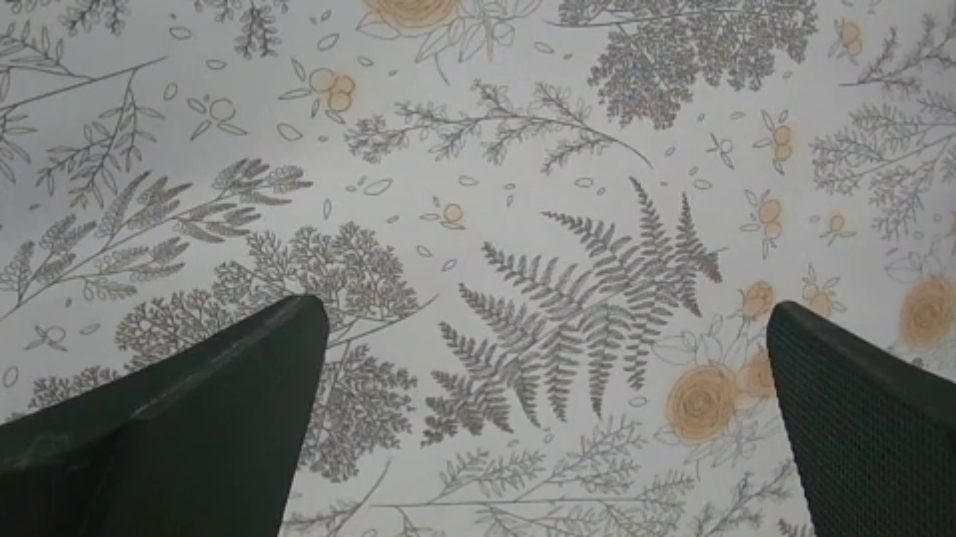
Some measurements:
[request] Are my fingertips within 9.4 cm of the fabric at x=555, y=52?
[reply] No
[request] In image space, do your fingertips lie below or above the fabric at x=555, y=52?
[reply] Below
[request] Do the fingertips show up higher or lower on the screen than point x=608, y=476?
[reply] Higher
